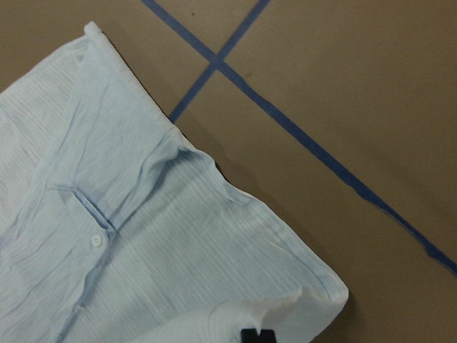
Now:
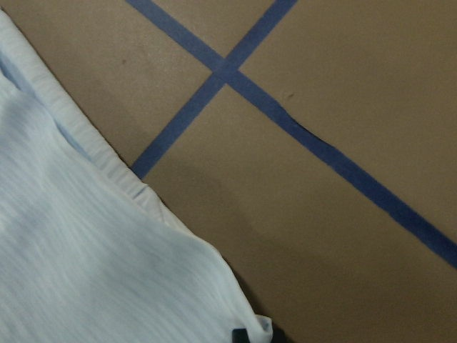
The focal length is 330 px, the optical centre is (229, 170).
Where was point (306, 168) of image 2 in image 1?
[255, 114]
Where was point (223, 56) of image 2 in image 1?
[216, 53]
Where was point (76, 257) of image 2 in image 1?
[142, 162]
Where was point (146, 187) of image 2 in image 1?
[174, 126]
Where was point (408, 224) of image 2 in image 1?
[306, 143]
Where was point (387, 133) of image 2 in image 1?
[299, 94]
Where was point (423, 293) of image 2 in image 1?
[310, 179]
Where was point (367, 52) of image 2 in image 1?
[292, 47]
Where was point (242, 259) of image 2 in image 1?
[221, 163]
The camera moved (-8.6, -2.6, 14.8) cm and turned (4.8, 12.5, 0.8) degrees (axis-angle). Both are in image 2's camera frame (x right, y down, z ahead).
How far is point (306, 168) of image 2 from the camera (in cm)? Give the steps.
In image 1: (255, 114)
Lens distortion: small
Corrected for the turn = (255, 114) rotated by (-4.8, -12.5, -0.8) degrees = (182, 142)
Shift in x = 182 - 306 = -124 px
Pixels from centre = 182 - 229 = -47 px
Depth = (focal length × move right - pixels from centre × move ahead) / shift = (330 × (-8.6) - (-47) × 14.8) / (-124) = (-2838 - (-695.6)) / (-124) = -2142.4 / (-124) = 17.3 cm
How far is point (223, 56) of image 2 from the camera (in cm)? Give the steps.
In image 1: (216, 53)
Lens distortion: small
Corrected for the turn = (216, 53) rotated by (-4.8, -12.5, -0.8) degrees = (142, 81)
Shift in x = 142 - 223 = -81 px
Pixels from centre = 142 - 229 = -87 px
Depth = (focal length × move right - pixels from centre × move ahead) / shift = (330 × (-8.6) - (-87) × 14.8) / (-81) = (-2838 - (-1287.6)) / (-81) = -1550.4 / (-81) = 19.1 cm
